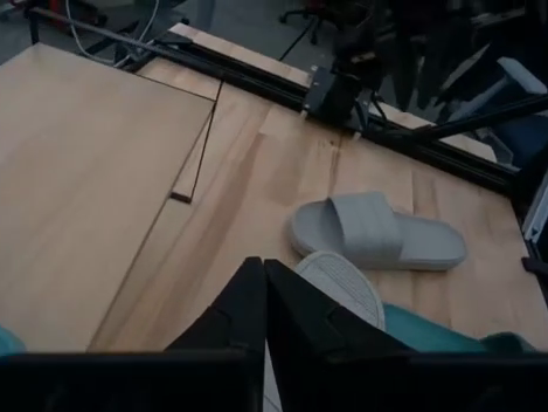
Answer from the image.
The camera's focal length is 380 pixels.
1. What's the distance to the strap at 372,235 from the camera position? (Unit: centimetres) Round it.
46 cm
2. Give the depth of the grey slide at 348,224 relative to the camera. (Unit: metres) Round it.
0.46 m
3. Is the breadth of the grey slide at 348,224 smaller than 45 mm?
no
